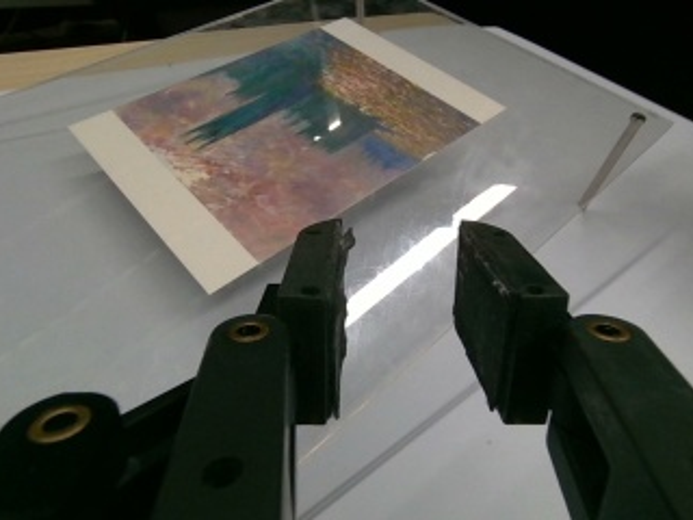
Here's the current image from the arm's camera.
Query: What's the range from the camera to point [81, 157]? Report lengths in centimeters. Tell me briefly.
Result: Seen from the camera, point [81, 157] lies at a depth of 26.0 cm.
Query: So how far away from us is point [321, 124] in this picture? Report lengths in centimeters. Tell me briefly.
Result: From the viewpoint of this photo, point [321, 124] is 23.5 cm away.
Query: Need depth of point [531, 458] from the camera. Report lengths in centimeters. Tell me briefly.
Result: Point [531, 458] sits 17.2 cm from the camera.
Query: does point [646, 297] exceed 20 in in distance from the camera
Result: No.
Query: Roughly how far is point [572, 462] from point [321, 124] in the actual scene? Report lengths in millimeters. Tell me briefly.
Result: The vector from point [572, 462] to point [321, 124] has a length of 198 mm.
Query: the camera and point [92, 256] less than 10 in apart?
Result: Yes.
